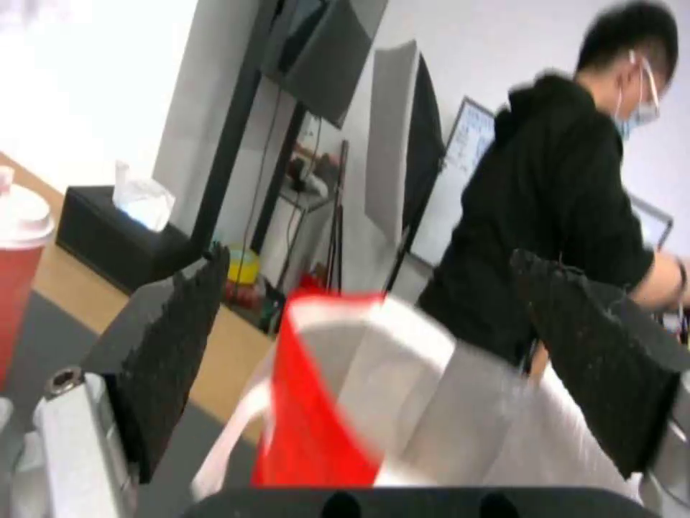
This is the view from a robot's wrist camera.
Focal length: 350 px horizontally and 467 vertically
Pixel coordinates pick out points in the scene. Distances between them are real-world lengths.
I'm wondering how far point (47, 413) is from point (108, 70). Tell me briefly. Going straight from point (108, 70) to point (47, 413) covers 92.0 cm.
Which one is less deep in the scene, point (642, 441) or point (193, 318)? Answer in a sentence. Looking at point (642, 441) and point (193, 318), the camera sits closer to point (642, 441).
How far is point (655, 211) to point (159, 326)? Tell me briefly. Point (655, 211) and point (159, 326) are 314.5 cm apart.
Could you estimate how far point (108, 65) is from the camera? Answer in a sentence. The estimated depth of point (108, 65) from the camera is 77.5 cm.
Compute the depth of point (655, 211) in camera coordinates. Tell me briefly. The image puts point (655, 211) at a depth of 236.0 cm.
